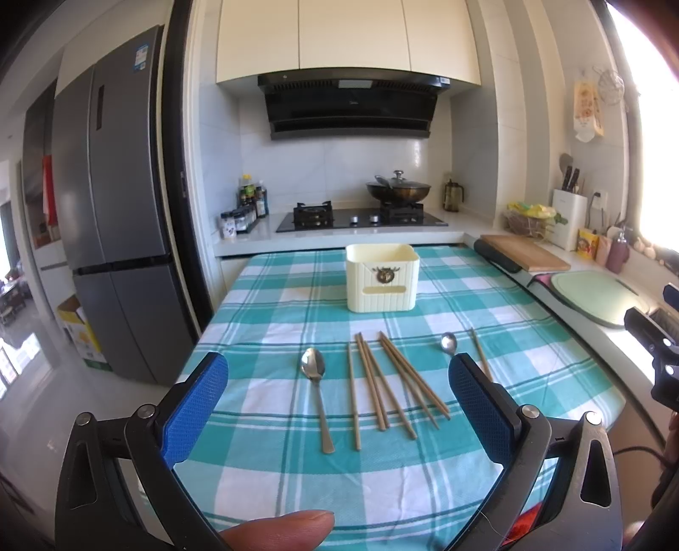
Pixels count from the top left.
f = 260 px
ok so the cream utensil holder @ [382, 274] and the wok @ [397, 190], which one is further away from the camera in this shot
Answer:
the wok
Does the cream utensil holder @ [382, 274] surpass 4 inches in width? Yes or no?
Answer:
yes
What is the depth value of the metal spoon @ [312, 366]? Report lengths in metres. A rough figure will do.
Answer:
0.43 metres
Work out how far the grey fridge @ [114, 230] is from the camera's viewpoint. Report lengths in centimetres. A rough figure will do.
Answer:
83 centimetres
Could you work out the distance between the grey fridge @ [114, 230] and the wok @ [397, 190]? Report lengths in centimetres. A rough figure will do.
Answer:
129 centimetres
